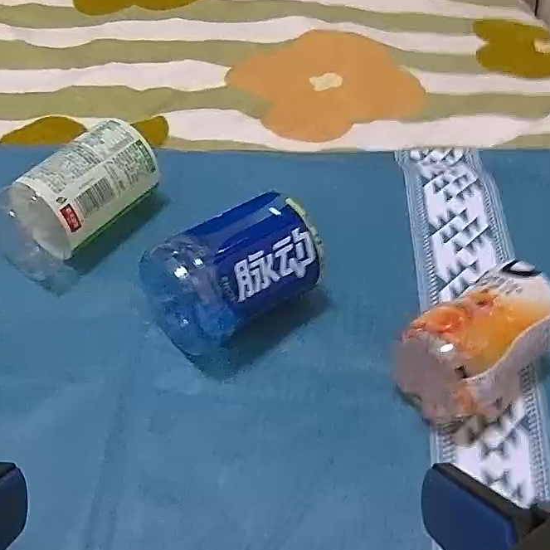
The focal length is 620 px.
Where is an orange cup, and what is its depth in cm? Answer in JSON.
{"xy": [479, 343], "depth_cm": 28.1}
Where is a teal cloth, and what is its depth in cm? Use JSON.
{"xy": [177, 425], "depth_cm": 32.8}
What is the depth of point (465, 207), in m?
0.417
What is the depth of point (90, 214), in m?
0.375
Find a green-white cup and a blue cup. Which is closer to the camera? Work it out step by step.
Green-white cup: pixel (87, 193), depth ~ 37.1 cm
Blue cup: pixel (235, 277), depth ~ 31.6 cm
Comparison: 31.6 < 37.1
Closer: blue cup
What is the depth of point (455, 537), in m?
0.113
